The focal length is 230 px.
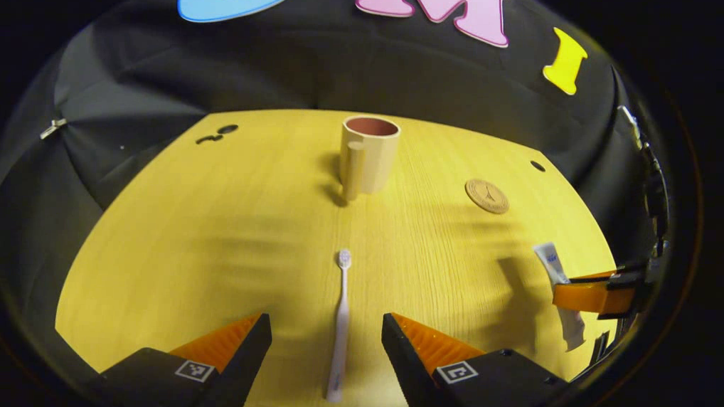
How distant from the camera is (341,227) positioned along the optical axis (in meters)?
0.276

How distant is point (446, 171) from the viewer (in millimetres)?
418

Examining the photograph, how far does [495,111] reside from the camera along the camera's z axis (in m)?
0.523

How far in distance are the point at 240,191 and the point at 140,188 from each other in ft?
0.772

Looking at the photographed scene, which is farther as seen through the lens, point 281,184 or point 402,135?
point 402,135

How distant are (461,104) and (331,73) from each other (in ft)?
1.129

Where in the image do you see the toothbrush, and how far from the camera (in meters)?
(340, 326), 0.178 meters

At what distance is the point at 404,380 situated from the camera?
0.267 feet

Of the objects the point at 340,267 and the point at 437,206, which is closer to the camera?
the point at 340,267

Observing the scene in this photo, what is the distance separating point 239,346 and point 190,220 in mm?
245

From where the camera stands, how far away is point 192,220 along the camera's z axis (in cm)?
24.6

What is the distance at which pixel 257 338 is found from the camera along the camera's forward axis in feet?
0.327

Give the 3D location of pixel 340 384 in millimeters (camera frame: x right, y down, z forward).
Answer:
(-10, 172, 134)

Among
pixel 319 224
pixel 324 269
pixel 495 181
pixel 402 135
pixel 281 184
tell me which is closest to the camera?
pixel 324 269

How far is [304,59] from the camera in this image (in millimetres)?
411

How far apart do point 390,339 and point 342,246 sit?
0.480 ft

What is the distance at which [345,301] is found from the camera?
0.200 metres

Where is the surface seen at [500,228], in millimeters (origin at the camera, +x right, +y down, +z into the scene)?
(225, 40, 318)
